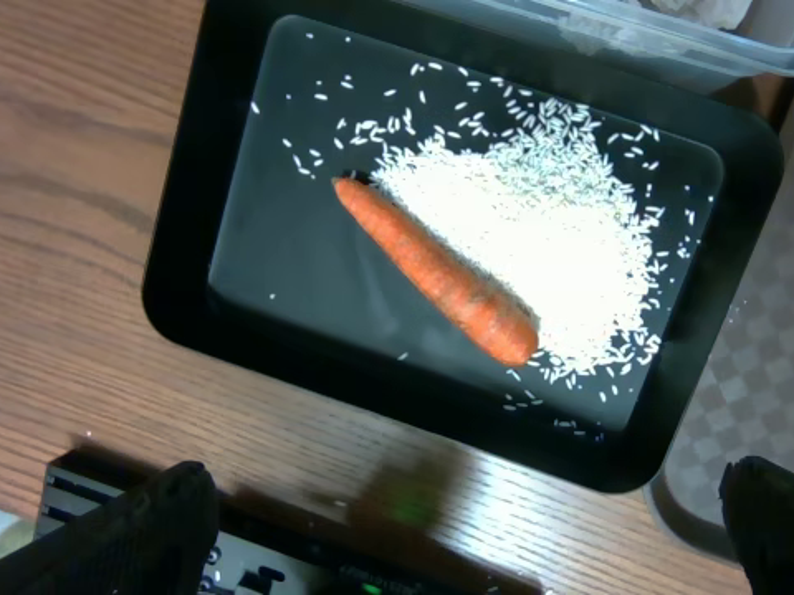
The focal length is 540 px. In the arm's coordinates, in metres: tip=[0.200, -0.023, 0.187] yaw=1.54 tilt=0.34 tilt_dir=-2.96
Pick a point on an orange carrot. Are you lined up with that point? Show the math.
Orange carrot: at (473, 304)
Where the gripper would land: (489, 323)
Error right in the picture ≈ -0.007 m
Error up in the picture ≈ 0.009 m
Picture right, in the arm's axes = (cos(yaw), sin(yaw)) = (cos(1.54), sin(1.54)) = (0.031, 1.000)
Picture up, in the arm's axes = (-sin(yaw), cos(yaw)) = (-1.000, 0.031)
Move = error right · picture right + error up · picture up = -0.007 · (0.031, 1.000) + 0.009 · (-1.000, 0.031) = (-0.009, -0.007) m
New position = tip + move = (0.200, -0.023) + (-0.009, -0.007) = (0.191, -0.030) m
Length of the move = √((-0.009)² + (-0.007)²) = 0.011 m
Lined up (within 0.02 m)? 0.011 < 0.02, so yes
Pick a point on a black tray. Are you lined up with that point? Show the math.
Black tray: at (257, 238)
Where the gripper would land: (489, 323)
Error right in the picture ≈ -0.130 m
Error up in the picture ≈ 0.040 m
Picture right, in the arm's axes = (cos(yaw), sin(yaw)) = (cos(1.54), sin(1.54)) = (0.031, 1.000)
Picture up, in the arm's axes = (-sin(yaw), cos(yaw)) = (-1.000, 0.031)
Move = error right · picture right + error up · picture up = -0.130 · (0.031, 1.000) + 0.040 · (-1.000, 0.031) = (-0.044, -0.129) m
New position = tip + move = (0.200, -0.023) + (-0.044, -0.129) = (0.156, -0.152) m
Length of the move = √((-0.044)² + (-0.129)²) = 0.136 m
Lined up (within 0.02 m)? 0.136 ≥ 0.02, so no
